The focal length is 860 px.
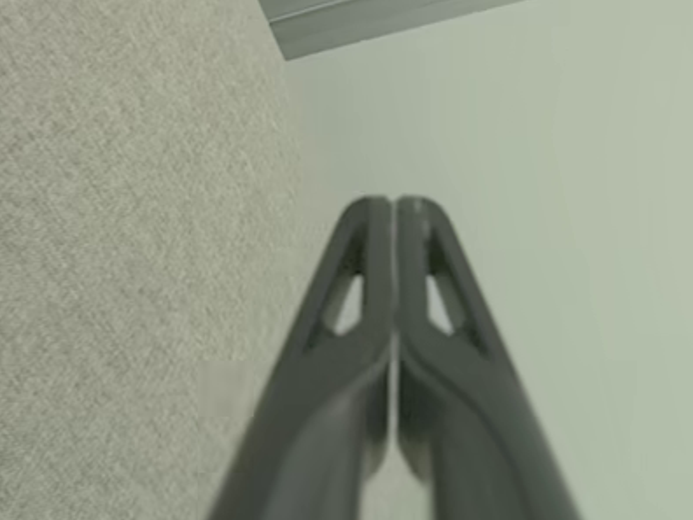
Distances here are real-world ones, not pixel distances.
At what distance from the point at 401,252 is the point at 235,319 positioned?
22.4cm

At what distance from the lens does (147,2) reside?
0.963 ft

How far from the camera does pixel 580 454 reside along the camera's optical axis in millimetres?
999

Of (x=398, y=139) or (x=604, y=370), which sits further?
(x=604, y=370)

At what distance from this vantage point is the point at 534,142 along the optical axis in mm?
774

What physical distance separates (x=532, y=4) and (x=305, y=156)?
0.372 meters

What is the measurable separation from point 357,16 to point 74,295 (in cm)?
55.0

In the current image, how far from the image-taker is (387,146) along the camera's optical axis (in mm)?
801

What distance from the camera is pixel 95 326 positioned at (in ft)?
0.779

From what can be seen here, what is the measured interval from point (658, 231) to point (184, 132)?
0.625 m

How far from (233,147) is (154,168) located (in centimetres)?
6.3

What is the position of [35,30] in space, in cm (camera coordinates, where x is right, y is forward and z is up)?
(-8.6, 23.4, 6.5)

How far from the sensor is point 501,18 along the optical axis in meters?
0.709

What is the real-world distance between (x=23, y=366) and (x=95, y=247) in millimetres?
44

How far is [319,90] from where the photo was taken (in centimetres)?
77.7

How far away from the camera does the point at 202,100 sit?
0.317m

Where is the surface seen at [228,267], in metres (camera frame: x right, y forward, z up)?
(-0.042, 0.312, -0.001)

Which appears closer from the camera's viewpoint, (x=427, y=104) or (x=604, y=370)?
(x=427, y=104)

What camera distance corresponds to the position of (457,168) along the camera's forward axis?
80.3cm

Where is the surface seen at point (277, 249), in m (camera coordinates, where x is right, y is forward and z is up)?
(-0.028, 0.357, 0.006)
